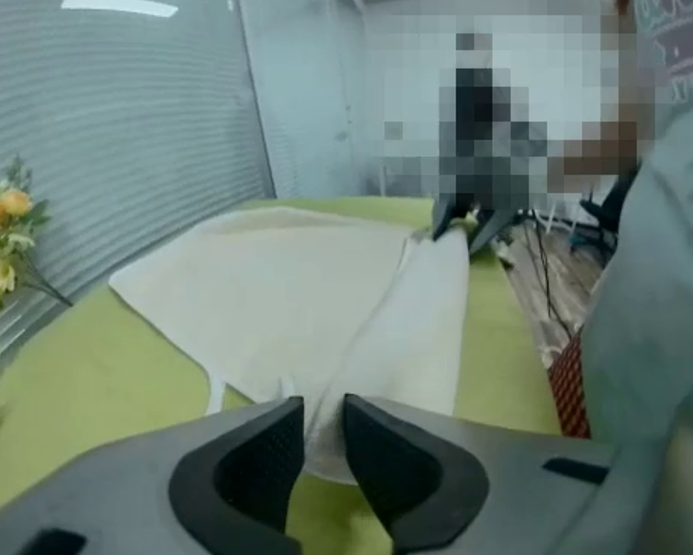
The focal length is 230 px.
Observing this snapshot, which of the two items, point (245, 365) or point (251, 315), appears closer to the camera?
point (245, 365)

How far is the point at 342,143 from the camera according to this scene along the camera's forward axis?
4.712 ft

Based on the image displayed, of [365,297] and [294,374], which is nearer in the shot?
[294,374]

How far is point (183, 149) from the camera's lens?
426mm

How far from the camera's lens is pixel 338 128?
52.35 inches

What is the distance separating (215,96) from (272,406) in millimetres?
745

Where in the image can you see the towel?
(281, 291)

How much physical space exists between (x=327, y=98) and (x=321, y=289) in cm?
140.5

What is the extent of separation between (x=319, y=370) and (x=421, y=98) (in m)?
2.810

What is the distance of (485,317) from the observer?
193mm

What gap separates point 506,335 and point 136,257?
0.598 m

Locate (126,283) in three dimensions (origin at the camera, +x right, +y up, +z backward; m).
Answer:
(-0.330, -0.008, -0.258)

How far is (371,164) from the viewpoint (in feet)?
7.358

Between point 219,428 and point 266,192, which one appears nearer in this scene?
point 219,428

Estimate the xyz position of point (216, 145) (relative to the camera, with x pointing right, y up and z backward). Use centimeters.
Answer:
(-34.6, 36.7, -51.8)

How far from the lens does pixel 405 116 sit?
2.151m

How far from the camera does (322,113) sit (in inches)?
43.59

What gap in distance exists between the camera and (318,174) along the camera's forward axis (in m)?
1.138
